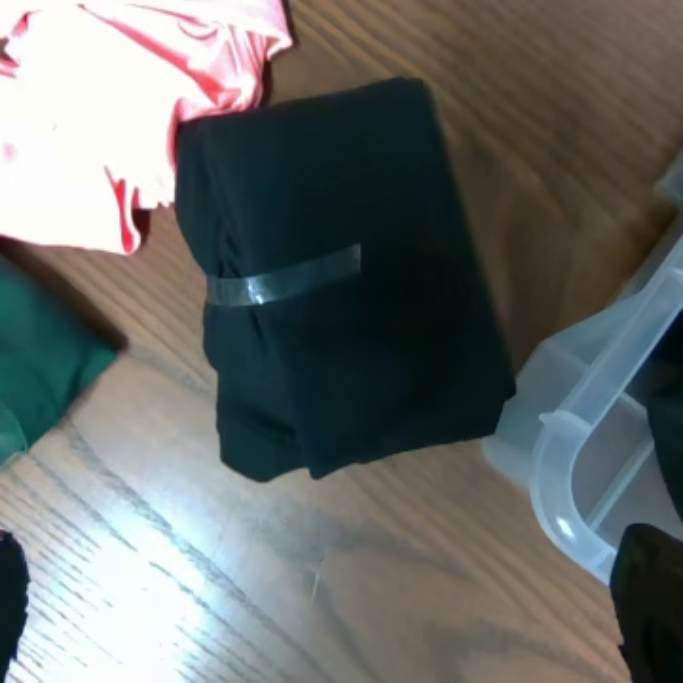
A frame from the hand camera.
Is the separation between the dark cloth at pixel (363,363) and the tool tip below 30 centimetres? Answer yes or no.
yes
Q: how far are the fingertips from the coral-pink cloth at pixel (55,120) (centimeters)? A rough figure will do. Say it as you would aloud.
twenty-seven centimetres
